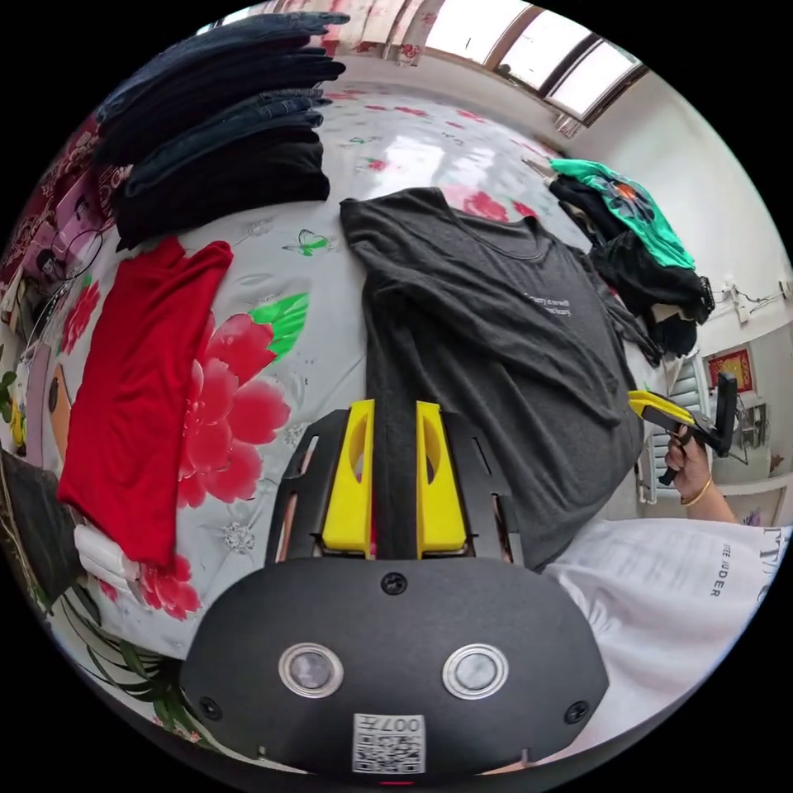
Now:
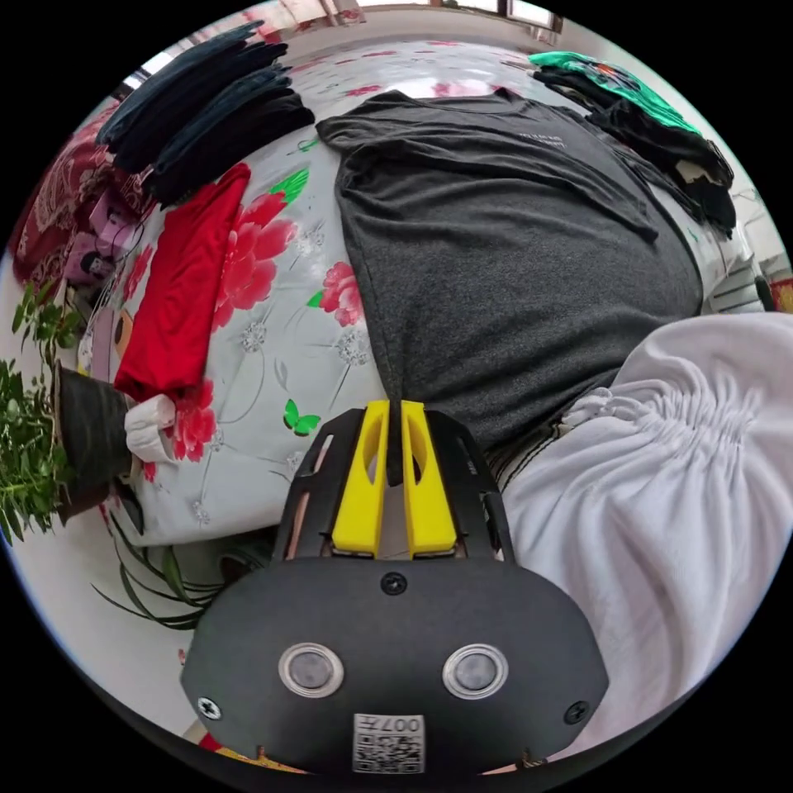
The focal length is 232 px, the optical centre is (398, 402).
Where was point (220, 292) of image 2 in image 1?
[183, 456]
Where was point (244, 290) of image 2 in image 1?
[219, 473]
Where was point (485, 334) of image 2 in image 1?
hidden
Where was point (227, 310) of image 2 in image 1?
[196, 488]
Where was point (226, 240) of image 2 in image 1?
[189, 379]
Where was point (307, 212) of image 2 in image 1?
[303, 388]
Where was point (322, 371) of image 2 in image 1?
hidden
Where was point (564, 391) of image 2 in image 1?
hidden
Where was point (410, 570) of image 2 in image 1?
on the gripper
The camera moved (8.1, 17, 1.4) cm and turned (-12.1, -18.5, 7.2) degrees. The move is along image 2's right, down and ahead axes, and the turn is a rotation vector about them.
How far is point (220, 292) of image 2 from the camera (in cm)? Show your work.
Match in image 1: (183, 456)
Lens distortion: too large to triangulate
Depth by eye ≈ 21.8 cm
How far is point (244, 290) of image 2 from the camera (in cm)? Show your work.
Match in image 1: (219, 473)
Lens distortion: too large to triangulate
Depth by eye ≈ 21.4 cm
